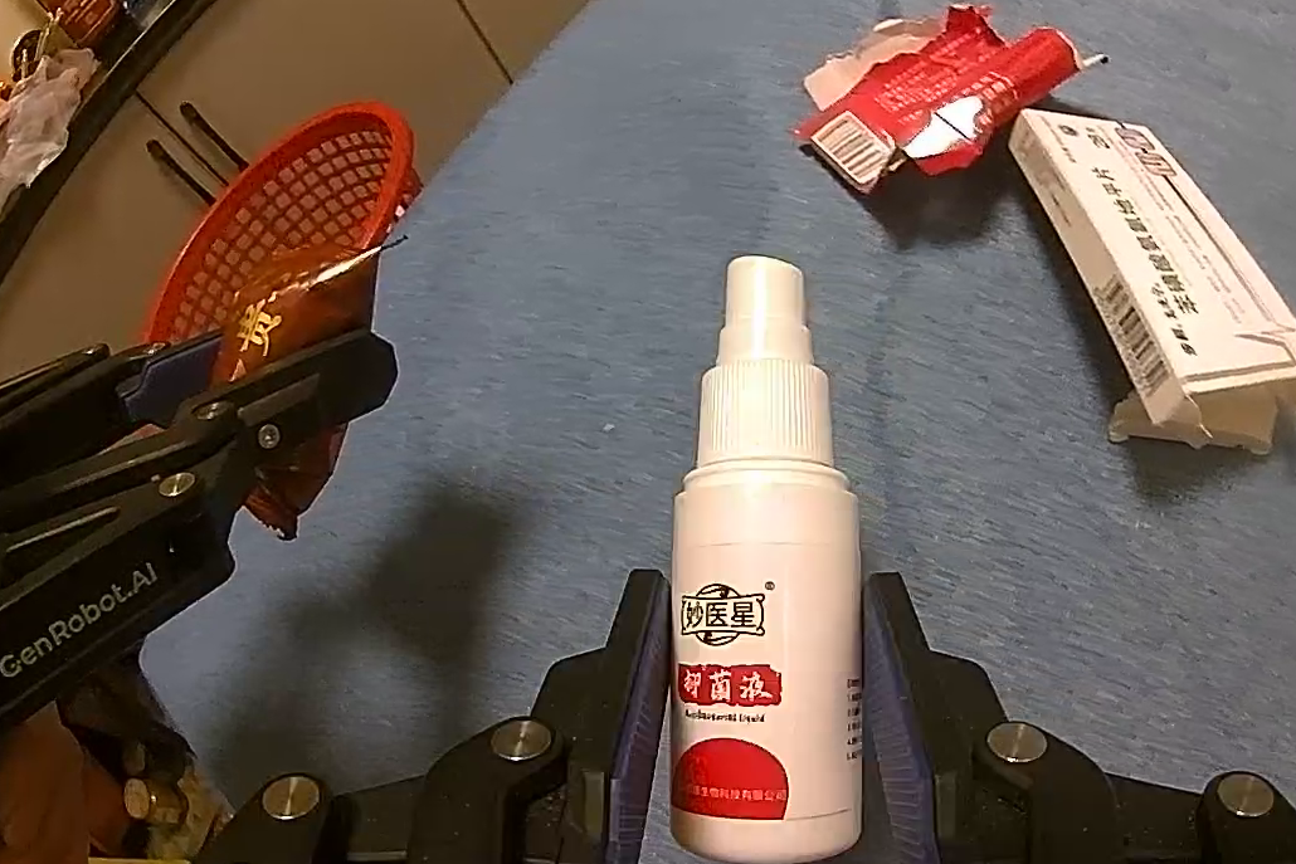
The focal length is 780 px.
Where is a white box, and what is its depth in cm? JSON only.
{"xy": [1214, 350], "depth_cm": 15.4}
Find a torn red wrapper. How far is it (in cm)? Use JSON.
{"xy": [929, 106], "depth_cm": 21.3}
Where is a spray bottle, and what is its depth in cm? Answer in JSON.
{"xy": [768, 548], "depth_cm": 10.6}
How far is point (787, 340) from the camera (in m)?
0.124
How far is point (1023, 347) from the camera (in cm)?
20.8
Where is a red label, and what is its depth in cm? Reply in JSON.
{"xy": [719, 776], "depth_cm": 9.7}
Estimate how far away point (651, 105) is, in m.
0.299
